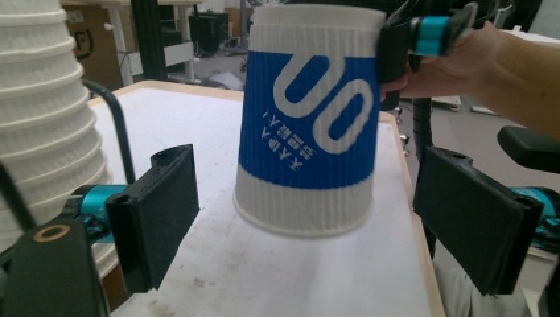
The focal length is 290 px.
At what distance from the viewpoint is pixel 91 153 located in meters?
0.167

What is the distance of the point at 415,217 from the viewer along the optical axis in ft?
0.935

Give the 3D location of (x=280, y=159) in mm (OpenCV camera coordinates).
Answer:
(0, 0, 115)

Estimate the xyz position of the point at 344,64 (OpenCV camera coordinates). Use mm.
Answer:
(23, -34, 103)

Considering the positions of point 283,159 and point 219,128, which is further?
point 219,128

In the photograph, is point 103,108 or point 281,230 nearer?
point 281,230

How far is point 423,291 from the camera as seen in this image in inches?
8.36

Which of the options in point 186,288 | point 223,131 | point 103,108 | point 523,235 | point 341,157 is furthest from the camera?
point 103,108

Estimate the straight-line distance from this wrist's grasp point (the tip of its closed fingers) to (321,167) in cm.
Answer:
0.8

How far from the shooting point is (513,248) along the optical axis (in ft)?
0.213

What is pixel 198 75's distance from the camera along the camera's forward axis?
9.979ft

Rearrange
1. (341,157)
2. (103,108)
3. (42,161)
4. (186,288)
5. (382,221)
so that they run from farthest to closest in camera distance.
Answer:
1. (103,108)
2. (382,221)
3. (186,288)
4. (42,161)
5. (341,157)

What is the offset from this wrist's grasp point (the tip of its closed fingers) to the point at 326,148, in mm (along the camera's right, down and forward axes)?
(9, -11, -2)

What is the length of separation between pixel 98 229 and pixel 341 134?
0.084 m

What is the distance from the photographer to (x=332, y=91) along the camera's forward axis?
0.105 m

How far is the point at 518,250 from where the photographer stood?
65mm

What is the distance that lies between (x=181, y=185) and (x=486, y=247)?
8.5 centimetres

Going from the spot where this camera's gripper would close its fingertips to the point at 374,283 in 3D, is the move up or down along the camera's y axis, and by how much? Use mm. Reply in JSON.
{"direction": "down", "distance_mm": 87}

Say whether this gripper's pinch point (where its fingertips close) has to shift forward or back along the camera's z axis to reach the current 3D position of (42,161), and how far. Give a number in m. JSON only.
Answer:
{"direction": "forward", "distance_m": 0.028}

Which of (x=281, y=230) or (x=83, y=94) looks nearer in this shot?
(x=281, y=230)

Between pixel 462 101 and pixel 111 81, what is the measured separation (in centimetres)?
329.4

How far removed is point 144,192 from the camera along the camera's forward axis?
2.76 inches

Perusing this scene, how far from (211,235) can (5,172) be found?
0.494ft

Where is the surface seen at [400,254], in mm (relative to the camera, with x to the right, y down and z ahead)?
(102, 81, 242)

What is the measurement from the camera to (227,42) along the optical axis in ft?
13.527

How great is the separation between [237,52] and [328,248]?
14.058ft

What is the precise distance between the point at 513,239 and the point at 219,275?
0.628 feet
